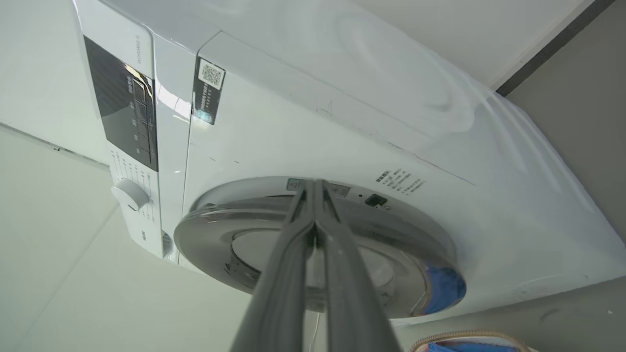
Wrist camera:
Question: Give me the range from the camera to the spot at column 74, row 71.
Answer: 90.1 cm

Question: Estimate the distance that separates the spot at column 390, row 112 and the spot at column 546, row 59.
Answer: 75.0 cm

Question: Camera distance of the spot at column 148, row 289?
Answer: 90.0 cm

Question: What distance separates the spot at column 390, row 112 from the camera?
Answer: 27.9 cm

